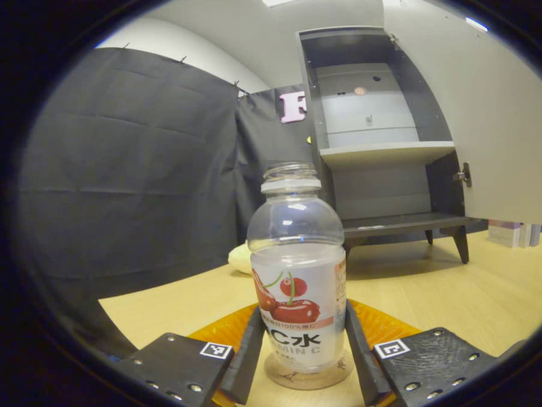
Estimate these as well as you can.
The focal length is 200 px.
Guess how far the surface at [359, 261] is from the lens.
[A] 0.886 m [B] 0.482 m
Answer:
[B] 0.482 m
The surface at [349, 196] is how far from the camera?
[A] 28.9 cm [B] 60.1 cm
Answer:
[B] 60.1 cm
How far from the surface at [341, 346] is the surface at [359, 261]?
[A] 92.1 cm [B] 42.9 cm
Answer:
[B] 42.9 cm
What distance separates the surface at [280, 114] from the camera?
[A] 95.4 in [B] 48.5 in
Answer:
[B] 48.5 in
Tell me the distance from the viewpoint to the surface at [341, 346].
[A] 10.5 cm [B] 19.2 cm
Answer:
[A] 10.5 cm
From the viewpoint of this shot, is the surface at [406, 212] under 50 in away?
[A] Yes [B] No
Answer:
[A] Yes
